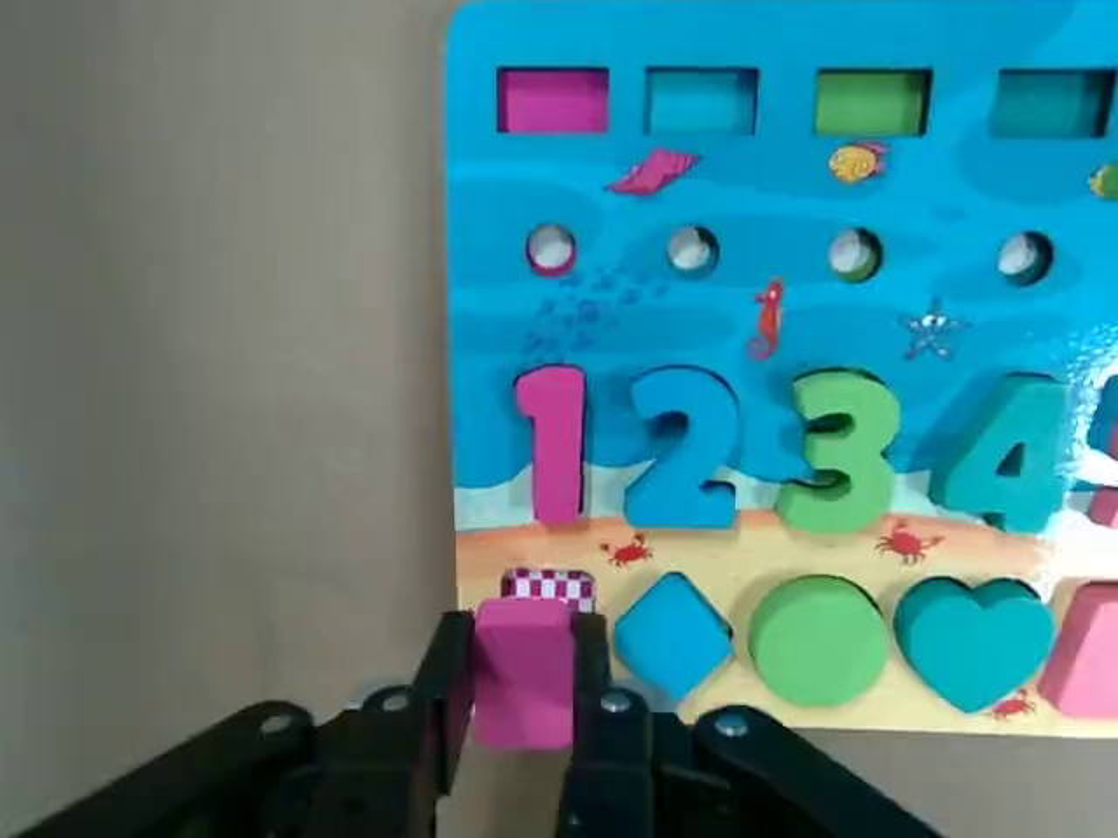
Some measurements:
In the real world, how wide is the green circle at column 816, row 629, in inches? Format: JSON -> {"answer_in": 1.4}
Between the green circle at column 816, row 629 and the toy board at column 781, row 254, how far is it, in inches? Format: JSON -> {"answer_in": 3.6}
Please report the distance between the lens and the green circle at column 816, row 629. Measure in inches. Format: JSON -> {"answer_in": 6.7}
